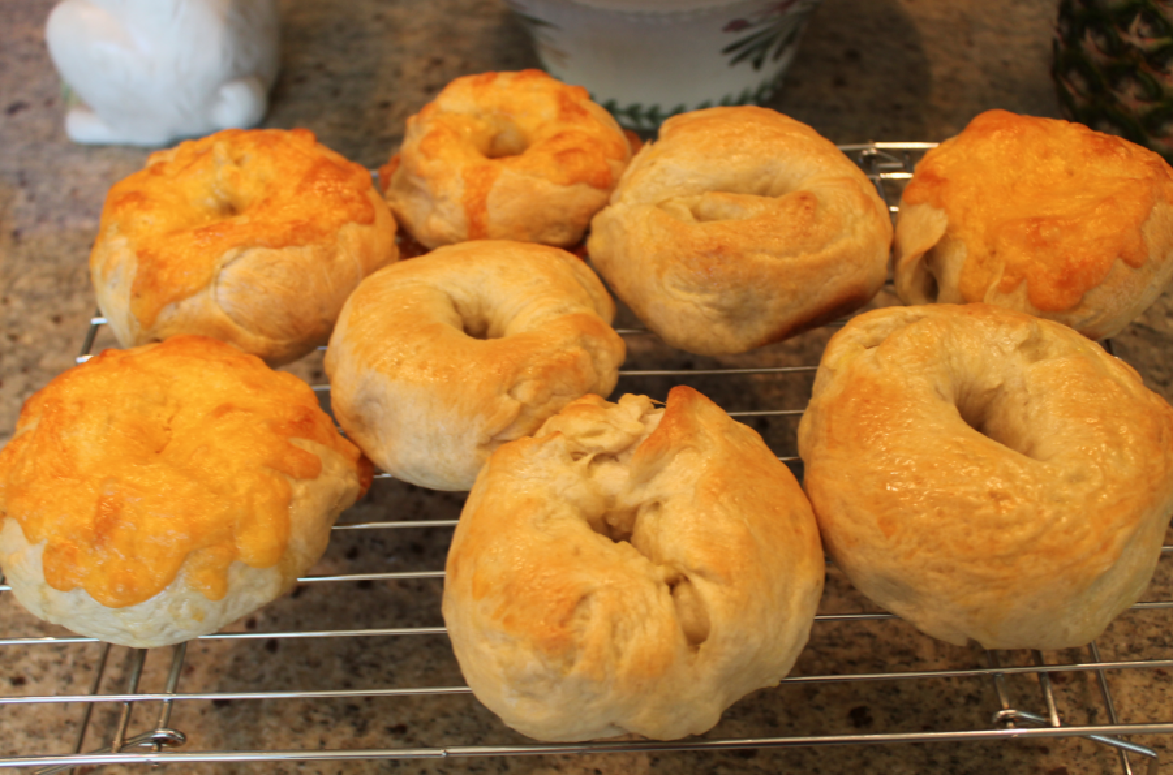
| the bagel crust at pixel [631, 572] z distance from camera | 316 mm |
| more remote of the cheese topping on bagel at pixel [227, 207] and the spot at [179, 494] | the cheese topping on bagel at pixel [227, 207] |
| the bagel hole at pixel [992, 420] z-depth | 358 mm |
| camera range to the orange cheese crust at pixel [239, 241] | 391 mm |
